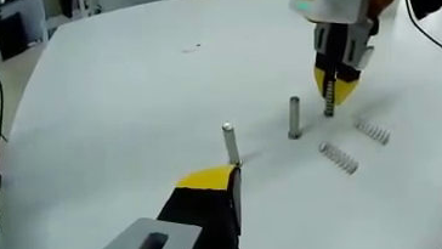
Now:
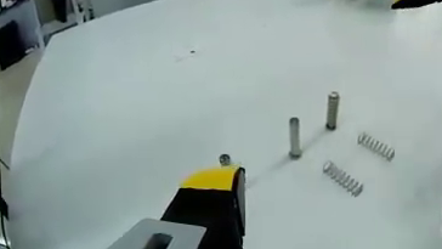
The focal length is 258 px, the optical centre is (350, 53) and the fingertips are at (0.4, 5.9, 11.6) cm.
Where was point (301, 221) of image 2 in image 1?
[297, 195]
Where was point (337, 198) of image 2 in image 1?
[332, 177]
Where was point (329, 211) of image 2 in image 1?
[325, 187]
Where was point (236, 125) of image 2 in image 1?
[237, 108]
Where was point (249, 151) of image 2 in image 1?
[249, 130]
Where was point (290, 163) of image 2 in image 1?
[289, 142]
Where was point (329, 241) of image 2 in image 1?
[323, 214]
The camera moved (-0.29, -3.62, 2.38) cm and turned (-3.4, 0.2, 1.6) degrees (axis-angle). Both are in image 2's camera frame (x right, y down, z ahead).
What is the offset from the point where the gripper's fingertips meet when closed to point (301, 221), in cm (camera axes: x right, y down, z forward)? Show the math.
In image 1: (297, 195)
Lens distortion: too large to triangulate
Estimated depth ≈ 21.4 cm
Right of the camera ≈ -4.8 cm
Down from the camera ≈ 16.7 cm
From the fingertips = (right, down, depth) − fingertips = (-4.8, 16.7, 21.4) − (0.4, 5.9, 11.6) = (-5.2, 10.8, 9.8) cm
Between the fingers? no
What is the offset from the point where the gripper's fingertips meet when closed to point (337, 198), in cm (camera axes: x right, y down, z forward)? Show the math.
In image 1: (332, 177)
Lens distortion: too large to triangulate
Estimated depth ≈ 24.5 cm
Right of the camera ≈ -1.4 cm
Down from the camera ≈ 15.5 cm
From the fingertips = (right, down, depth) − fingertips = (-1.4, 15.5, 24.5) − (0.4, 5.9, 11.6) = (-1.8, 9.6, 12.9) cm
Between the fingers? no
